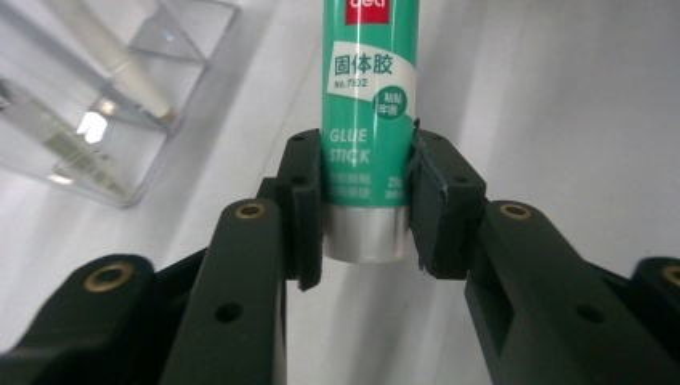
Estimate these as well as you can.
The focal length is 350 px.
1. Is there a glue stick in view?
Yep.
2. What is the depth value of the surface at (300, 87)? No need to be exact. Don't use digits.
One hundred sixty-eight millimetres.
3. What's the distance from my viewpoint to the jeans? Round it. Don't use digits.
Not in view.
4. distance from camera to the surface at (464, 209)? No need to be exact. Don't use digits.
Sixty-four millimetres.
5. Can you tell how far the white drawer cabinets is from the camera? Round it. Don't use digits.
Not in this picture.
